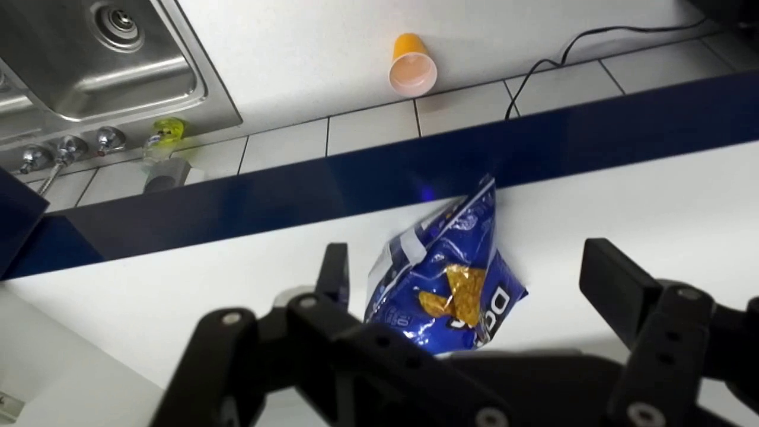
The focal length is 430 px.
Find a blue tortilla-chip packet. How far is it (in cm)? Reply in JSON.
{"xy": [446, 289], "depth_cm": 26.5}
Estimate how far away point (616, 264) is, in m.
0.132
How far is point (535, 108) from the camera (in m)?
0.888
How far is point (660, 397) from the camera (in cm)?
7.2
